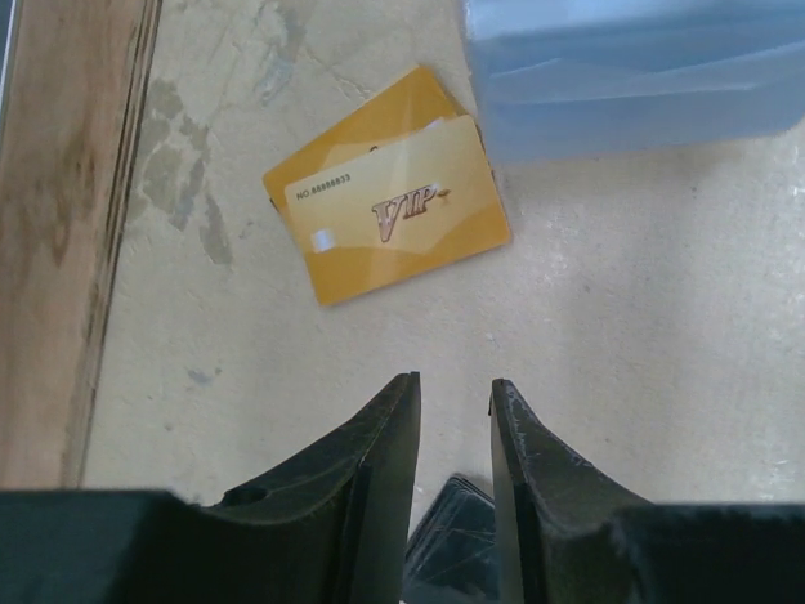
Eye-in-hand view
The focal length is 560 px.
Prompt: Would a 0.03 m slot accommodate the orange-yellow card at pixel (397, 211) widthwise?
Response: No.

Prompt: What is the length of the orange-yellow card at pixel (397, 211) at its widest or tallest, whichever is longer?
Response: 86 mm.

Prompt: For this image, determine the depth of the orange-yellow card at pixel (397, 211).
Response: 225 mm.

